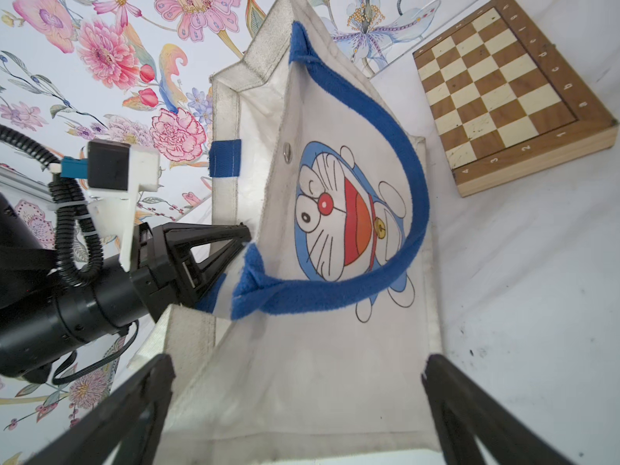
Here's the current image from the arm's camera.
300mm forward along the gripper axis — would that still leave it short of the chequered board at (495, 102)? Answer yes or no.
No.
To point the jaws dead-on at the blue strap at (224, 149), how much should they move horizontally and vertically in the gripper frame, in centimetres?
The in-plane displacement from the gripper axis to the blue strap at (224, 149) amounts to 8cm left and 3cm up.
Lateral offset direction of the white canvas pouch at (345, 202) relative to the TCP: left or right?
Should be right.
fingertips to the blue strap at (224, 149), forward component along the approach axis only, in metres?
I'd say 0.22m.
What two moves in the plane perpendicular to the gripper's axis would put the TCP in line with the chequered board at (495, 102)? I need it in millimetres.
It's 213mm right and 71mm up in the gripper's frame.
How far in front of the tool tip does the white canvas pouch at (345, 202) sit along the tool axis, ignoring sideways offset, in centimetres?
About 12cm.
